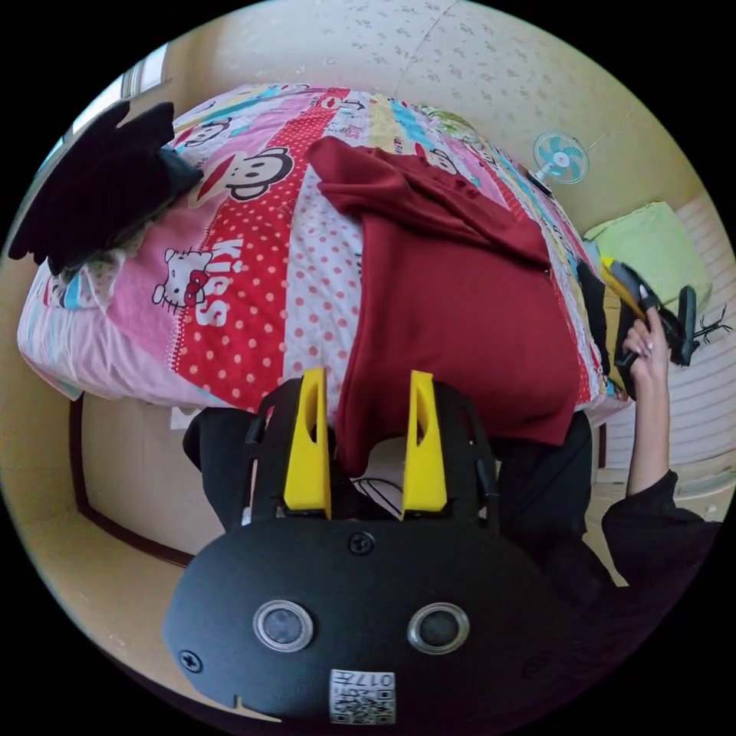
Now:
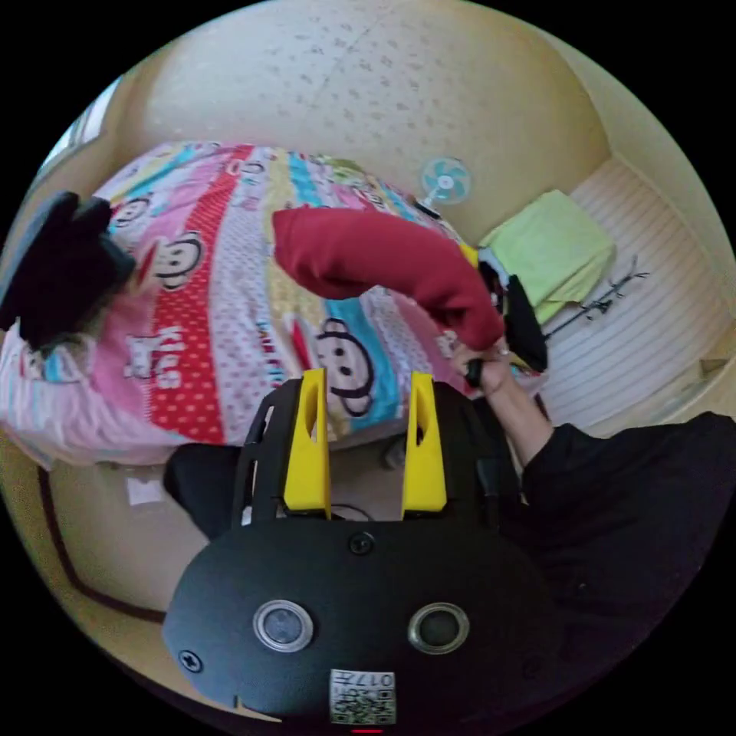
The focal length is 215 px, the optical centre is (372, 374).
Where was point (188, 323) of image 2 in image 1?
[257, 239]
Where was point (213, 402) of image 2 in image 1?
[272, 356]
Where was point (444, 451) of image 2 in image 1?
on the gripper
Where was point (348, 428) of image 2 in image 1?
hidden
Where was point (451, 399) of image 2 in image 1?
on the gripper
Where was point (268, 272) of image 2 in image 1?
hidden
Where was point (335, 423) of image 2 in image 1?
hidden
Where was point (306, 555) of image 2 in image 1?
on the gripper
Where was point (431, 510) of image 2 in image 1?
on the gripper
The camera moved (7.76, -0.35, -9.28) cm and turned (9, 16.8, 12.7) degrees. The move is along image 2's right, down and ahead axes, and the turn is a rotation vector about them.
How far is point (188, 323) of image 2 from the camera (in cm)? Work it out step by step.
Match in image 1: (257, 239)
Lens distortion: too large to triangulate
Depth by eye ≈ 23.7 cm
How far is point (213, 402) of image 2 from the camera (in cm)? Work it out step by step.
Match in image 1: (272, 356)
Lens distortion: too large to triangulate
Depth by eye ≈ 22.8 cm
